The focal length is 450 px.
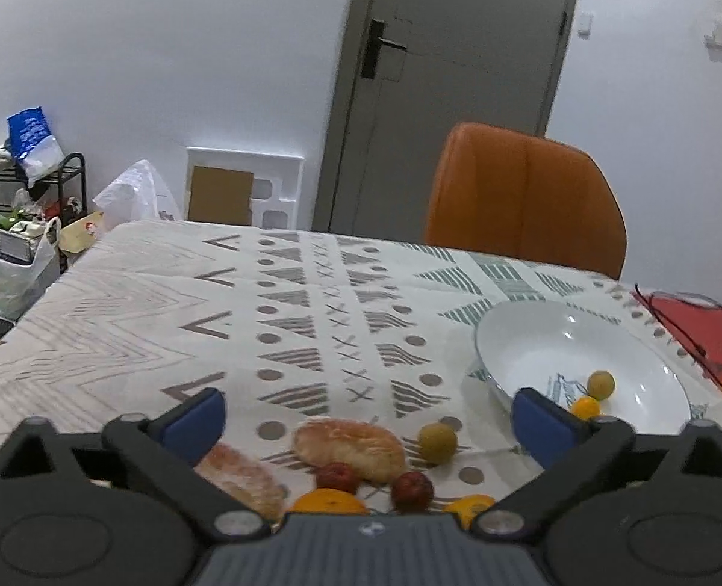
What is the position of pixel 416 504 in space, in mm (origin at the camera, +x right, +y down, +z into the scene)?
(30, 118, 230)

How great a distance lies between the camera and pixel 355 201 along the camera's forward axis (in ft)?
5.838

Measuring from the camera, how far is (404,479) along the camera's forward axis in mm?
238

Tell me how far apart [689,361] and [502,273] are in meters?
0.264

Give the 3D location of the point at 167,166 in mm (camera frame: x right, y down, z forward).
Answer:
(-773, -499, 1622)

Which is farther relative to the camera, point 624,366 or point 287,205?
point 287,205

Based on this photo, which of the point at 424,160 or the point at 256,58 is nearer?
the point at 256,58

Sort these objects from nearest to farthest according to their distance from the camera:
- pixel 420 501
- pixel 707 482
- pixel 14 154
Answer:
pixel 707 482 → pixel 420 501 → pixel 14 154

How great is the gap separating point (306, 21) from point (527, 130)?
0.992 m

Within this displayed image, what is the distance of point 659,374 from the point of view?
0.348 metres

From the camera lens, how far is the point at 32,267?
1263 mm

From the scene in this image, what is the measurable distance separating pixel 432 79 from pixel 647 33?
83.3 cm

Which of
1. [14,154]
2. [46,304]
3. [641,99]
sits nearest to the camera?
[46,304]

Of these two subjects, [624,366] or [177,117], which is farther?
[177,117]

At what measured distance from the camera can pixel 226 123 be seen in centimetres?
157.4

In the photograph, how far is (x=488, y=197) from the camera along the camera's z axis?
2.588 feet

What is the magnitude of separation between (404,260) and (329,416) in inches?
11.01

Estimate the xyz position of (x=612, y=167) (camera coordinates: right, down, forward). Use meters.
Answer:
(0.835, -0.416, 1.279)

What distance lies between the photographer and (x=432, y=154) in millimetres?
1714

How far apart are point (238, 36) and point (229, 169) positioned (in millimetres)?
519

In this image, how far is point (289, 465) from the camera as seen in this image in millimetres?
253

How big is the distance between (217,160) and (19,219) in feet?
2.725

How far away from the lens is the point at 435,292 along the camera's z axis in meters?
0.471
